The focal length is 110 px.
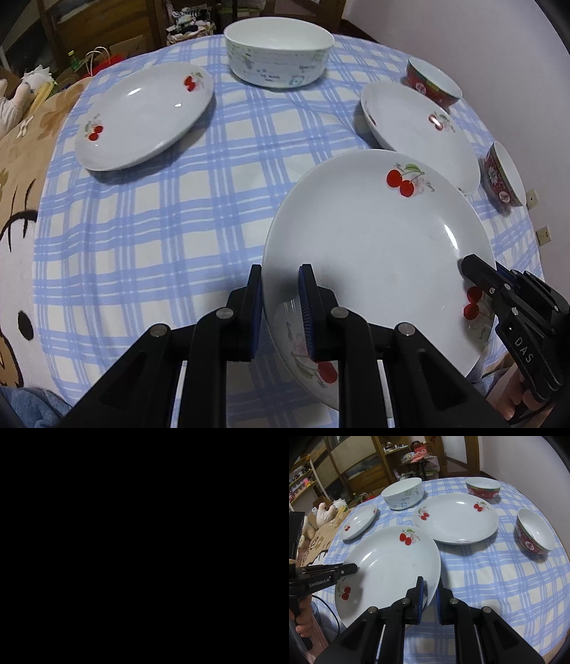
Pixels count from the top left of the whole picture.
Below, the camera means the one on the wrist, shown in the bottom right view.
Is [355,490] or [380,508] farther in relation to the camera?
[355,490]

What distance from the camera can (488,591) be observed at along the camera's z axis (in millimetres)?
144

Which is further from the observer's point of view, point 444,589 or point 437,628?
point 437,628

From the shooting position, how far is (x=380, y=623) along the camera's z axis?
6.3 centimetres

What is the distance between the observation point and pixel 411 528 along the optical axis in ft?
0.59

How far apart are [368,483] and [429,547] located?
1653mm

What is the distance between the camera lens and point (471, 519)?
234mm

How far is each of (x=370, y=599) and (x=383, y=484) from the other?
155.1 cm

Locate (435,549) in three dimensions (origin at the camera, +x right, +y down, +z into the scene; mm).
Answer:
(8, -3, 136)

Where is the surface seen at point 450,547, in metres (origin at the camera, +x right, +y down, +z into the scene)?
(0.039, -0.010, 0.203)

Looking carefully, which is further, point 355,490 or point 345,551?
point 355,490

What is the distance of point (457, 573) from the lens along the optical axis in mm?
174

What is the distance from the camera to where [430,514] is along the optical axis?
261 mm

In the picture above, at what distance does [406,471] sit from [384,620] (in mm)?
1741

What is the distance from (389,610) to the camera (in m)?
0.07

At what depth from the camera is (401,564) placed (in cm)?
17.1

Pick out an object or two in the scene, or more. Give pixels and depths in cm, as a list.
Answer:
- large white cherry plate [389,564]: 17.6 cm
- big white bowl [403,493]: 27.6 cm

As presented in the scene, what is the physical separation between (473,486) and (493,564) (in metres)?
0.21
